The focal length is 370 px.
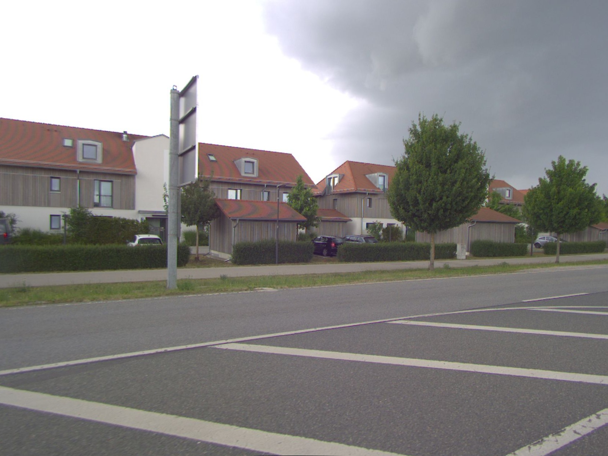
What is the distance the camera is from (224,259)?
21.1 metres

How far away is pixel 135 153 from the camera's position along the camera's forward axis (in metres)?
31.8

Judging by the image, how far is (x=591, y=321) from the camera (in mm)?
6306

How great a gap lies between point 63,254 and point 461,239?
28.2m

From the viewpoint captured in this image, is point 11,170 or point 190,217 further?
point 11,170

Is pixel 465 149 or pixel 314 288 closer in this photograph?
pixel 314 288

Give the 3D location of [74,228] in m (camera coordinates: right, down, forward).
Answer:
(-17.03, 0.05, 27.50)

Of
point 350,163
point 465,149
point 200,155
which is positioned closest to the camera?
point 465,149

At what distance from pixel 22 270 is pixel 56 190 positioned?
16.8 m

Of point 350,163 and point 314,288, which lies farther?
point 350,163

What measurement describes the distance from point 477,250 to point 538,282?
66.0 feet

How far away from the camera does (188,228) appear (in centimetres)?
3165

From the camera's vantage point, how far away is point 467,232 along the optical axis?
31076mm

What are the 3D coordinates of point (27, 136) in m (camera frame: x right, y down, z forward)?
(-22.39, -7.12, 29.93)

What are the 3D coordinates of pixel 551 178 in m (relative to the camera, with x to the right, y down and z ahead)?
(16.19, -3.09, 24.82)

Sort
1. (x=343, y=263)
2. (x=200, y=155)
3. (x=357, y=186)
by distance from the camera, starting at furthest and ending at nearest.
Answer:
(x=357, y=186)
(x=200, y=155)
(x=343, y=263)

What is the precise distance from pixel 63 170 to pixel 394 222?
35424 millimetres

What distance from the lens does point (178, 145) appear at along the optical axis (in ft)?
38.3

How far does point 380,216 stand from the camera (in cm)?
4593

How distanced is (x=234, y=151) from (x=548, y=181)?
93.3 ft

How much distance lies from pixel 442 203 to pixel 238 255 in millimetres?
10528

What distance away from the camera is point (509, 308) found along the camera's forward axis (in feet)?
23.8

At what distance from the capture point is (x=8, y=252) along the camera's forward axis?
14.9 meters
